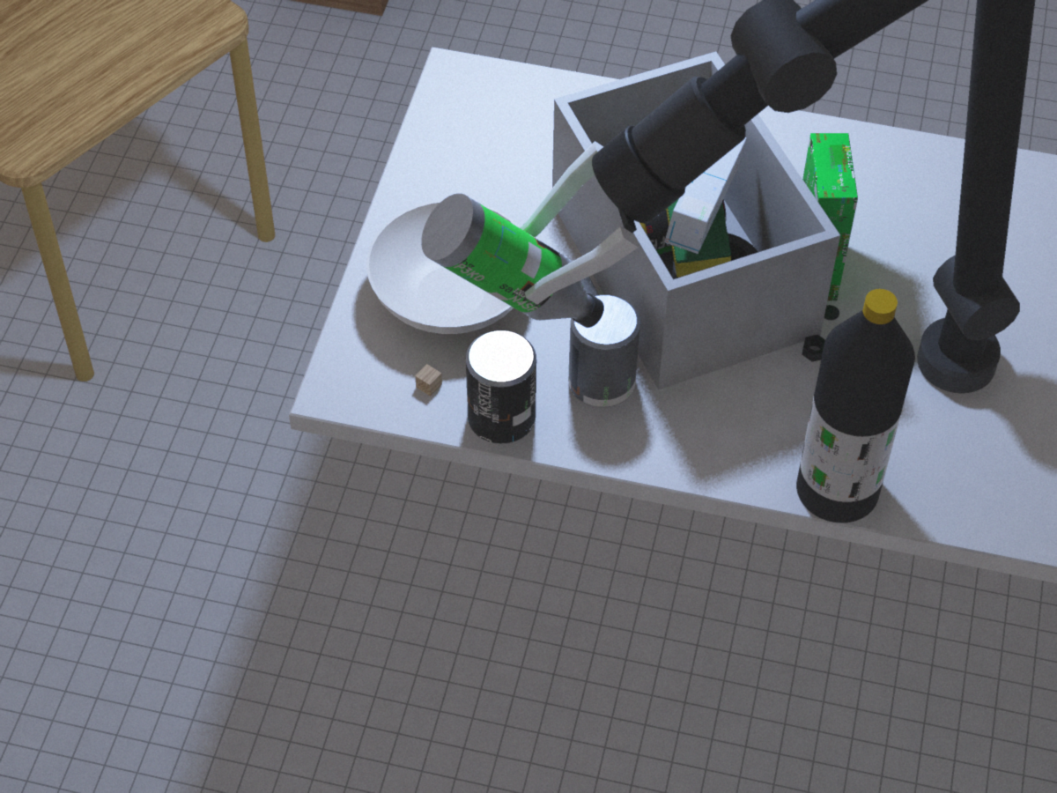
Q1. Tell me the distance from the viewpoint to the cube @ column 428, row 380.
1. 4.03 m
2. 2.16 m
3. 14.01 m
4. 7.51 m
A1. 2.

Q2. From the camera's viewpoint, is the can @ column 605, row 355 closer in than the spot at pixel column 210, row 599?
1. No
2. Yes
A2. 2.

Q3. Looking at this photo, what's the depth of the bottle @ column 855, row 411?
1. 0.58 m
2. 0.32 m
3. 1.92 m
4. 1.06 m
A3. 3.

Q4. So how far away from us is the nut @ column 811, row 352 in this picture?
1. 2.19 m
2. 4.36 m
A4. 1.

